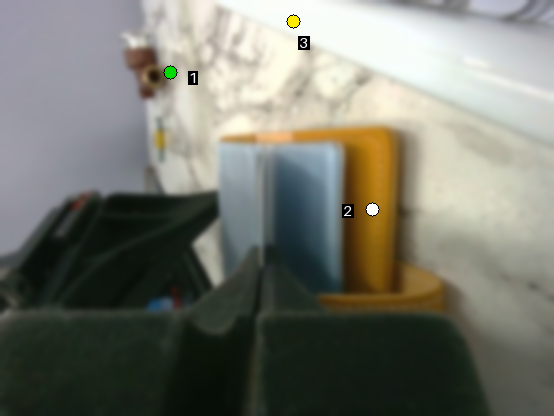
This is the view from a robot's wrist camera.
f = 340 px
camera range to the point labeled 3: 6.8 cm.
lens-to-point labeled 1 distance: 37.7 cm.
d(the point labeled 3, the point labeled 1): 35.2 cm.
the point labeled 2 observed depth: 10.2 cm.
